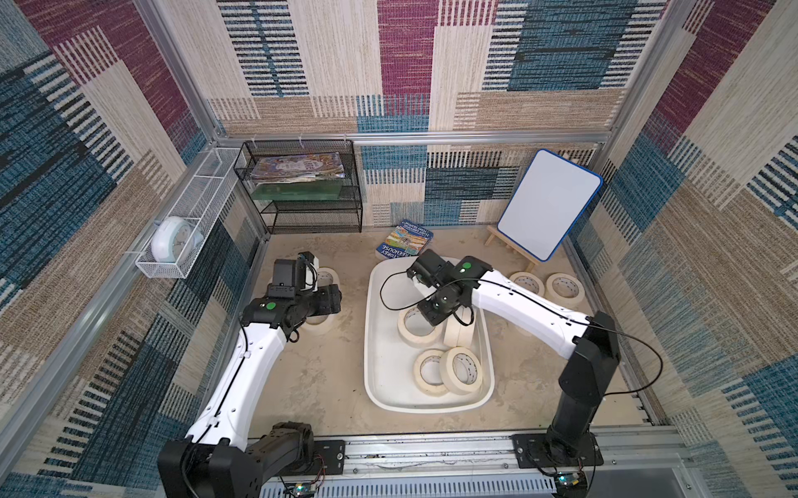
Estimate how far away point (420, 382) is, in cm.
81.9
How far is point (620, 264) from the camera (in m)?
0.976
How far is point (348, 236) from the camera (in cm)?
122.4
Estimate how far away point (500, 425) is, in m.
0.796
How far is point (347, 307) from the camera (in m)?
1.016
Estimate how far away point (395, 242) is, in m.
1.158
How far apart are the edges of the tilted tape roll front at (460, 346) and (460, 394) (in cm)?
12.1
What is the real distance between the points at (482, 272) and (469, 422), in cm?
45.0
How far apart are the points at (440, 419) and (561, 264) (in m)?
0.704
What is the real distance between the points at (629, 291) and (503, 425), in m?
0.546
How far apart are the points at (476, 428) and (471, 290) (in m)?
0.440
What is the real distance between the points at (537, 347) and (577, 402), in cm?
44.1
